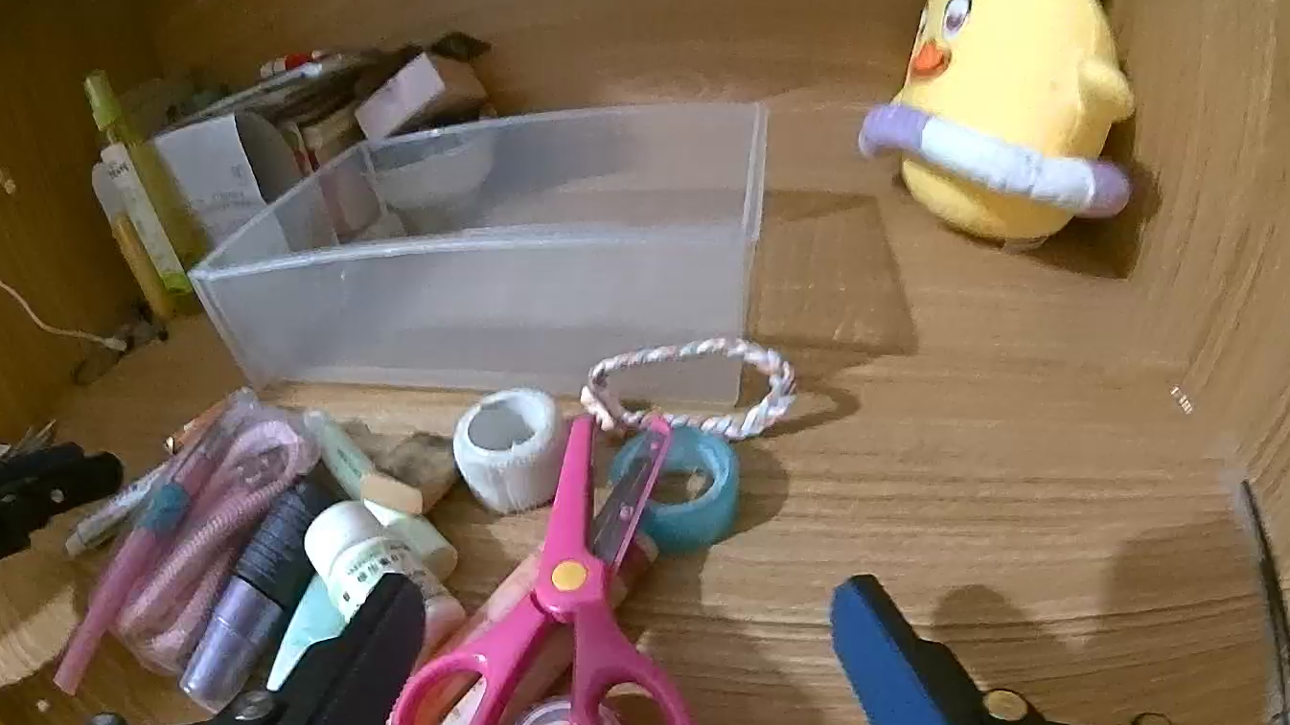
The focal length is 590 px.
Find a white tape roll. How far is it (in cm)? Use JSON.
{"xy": [507, 456], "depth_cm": 18.3}
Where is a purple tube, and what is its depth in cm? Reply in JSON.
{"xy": [253, 599], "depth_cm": 15.8}
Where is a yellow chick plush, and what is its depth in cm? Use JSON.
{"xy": [1011, 101], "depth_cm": 20.5}
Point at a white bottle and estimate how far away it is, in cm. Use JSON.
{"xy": [369, 551], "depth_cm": 15.1}
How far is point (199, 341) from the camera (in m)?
0.338
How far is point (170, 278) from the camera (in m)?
0.349
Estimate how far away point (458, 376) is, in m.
0.243
